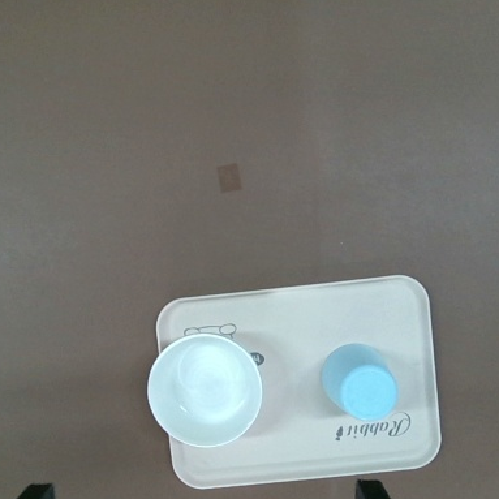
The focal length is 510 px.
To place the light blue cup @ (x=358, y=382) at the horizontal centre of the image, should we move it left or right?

left

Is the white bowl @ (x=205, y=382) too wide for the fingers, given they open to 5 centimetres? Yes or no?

yes

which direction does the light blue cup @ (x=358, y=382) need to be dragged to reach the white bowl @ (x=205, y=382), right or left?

left

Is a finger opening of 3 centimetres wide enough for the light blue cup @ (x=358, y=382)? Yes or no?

no

